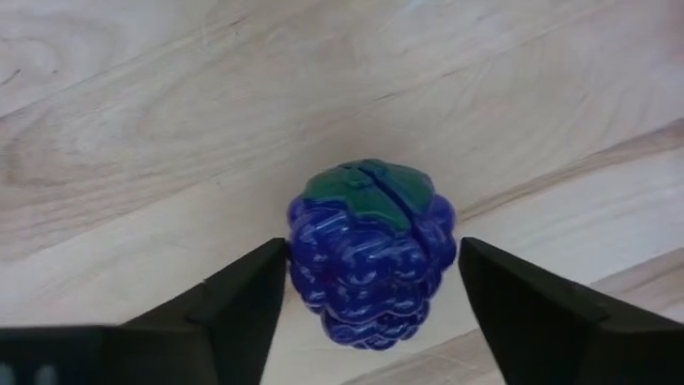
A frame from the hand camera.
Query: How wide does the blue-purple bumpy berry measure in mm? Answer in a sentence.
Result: The real width of the blue-purple bumpy berry is roughly 43 millimeters.
